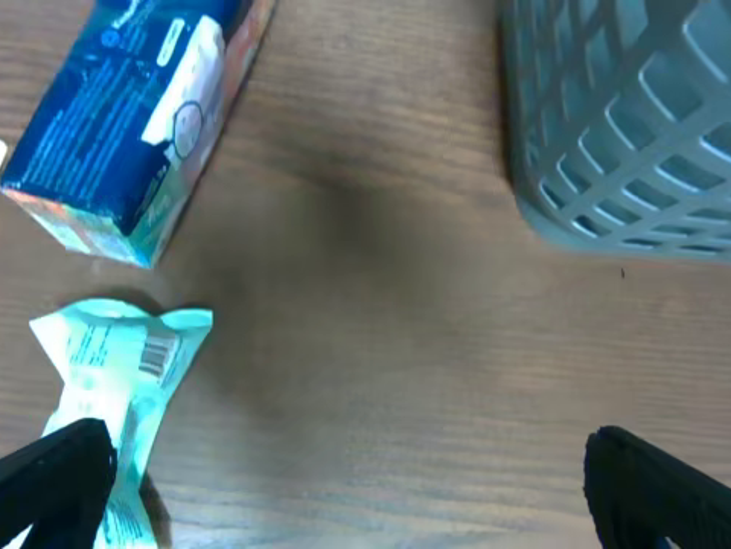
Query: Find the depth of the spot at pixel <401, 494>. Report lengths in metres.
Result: The spot at pixel <401, 494> sits about 0.254 metres away.
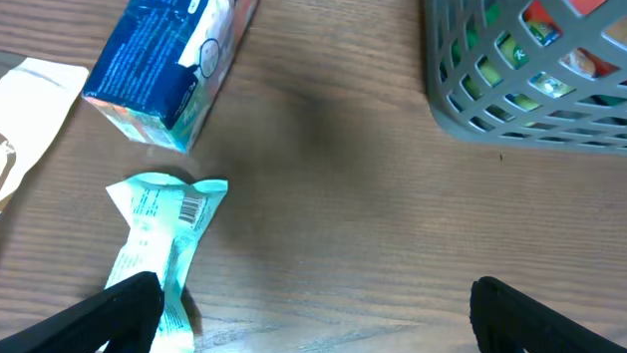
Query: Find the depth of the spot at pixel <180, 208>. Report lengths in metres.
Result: The spot at pixel <180, 208> sits about 0.217 metres away.
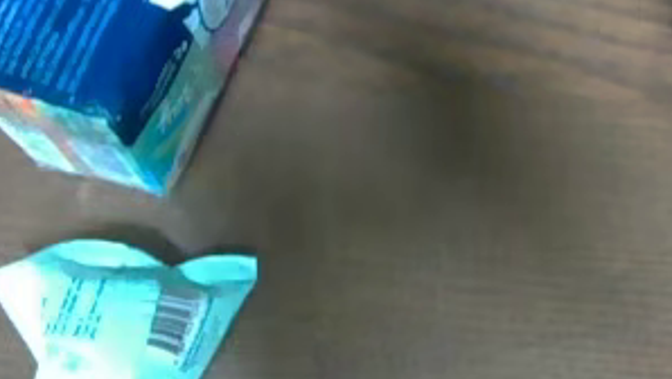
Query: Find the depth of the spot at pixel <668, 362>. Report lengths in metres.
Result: The spot at pixel <668, 362> sits about 0.257 metres away.
